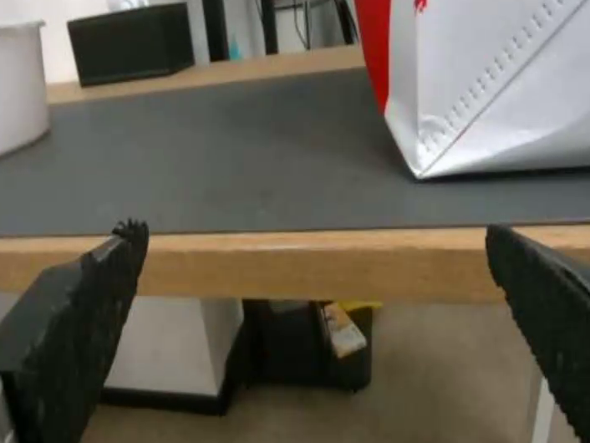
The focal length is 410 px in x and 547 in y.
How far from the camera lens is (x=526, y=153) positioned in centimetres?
22.8

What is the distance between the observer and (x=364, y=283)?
0.219 metres

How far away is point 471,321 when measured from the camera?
4.521ft

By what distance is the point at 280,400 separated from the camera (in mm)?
1196

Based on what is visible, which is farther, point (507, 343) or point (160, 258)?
point (507, 343)

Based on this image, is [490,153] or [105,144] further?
[105,144]

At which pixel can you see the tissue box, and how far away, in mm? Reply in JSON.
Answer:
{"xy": [132, 43], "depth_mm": 771}

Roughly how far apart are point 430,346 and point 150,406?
35.23 inches

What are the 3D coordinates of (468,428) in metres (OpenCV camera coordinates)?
(0.457, 0.409, 1.062)

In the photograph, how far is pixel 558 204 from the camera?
217mm

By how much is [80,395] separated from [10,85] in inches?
16.69

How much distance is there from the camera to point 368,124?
371 millimetres

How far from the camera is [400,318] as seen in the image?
1418mm

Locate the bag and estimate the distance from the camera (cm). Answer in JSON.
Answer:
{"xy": [536, 53], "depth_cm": 21.2}

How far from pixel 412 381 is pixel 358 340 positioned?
7.12 inches

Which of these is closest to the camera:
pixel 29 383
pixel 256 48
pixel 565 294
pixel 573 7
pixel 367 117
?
pixel 29 383

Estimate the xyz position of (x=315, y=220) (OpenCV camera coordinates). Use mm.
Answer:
(12, 0, 243)

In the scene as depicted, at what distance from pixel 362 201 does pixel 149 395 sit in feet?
3.797

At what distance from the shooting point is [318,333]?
1313 mm
